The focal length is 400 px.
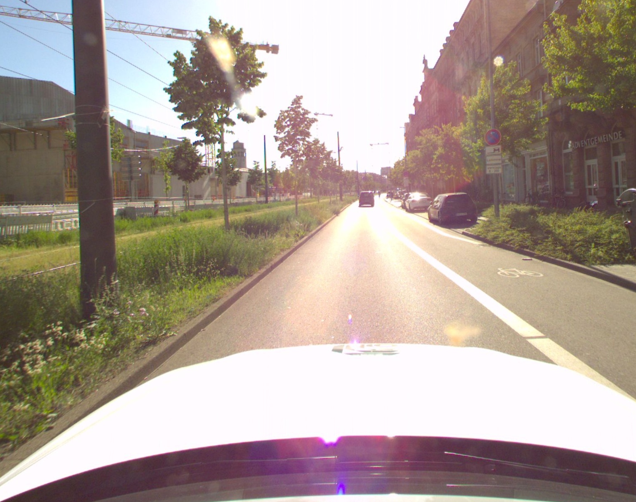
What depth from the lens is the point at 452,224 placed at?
1749cm

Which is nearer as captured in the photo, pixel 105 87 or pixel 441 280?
pixel 105 87

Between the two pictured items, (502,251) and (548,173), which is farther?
(548,173)

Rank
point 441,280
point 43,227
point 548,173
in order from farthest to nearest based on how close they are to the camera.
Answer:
1. point 548,173
2. point 43,227
3. point 441,280

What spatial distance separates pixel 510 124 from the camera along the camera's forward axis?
54.8 feet

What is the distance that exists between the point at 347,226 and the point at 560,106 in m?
12.3

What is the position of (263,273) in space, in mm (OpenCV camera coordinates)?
(-951, 387, 7791)

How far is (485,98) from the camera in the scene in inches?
705

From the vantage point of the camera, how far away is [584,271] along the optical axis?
7222 millimetres

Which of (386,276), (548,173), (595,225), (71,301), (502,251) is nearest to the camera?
(71,301)

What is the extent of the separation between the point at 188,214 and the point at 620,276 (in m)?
24.8

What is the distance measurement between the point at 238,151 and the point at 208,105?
4.56ft

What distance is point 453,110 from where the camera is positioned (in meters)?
46.4

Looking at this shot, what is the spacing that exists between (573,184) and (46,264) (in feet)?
76.7

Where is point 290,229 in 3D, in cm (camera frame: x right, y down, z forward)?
(-94, -83, 1548)

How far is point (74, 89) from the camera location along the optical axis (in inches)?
184

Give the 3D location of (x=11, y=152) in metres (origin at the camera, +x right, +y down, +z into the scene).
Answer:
(-33.90, -11.21, 48.17)

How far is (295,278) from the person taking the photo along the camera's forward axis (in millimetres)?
7596

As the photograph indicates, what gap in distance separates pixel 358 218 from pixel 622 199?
16977 millimetres

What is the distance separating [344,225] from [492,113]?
8.58 metres

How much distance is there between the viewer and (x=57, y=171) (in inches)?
1859

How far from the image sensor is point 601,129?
55.0 feet

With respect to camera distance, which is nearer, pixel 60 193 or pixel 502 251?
pixel 502 251
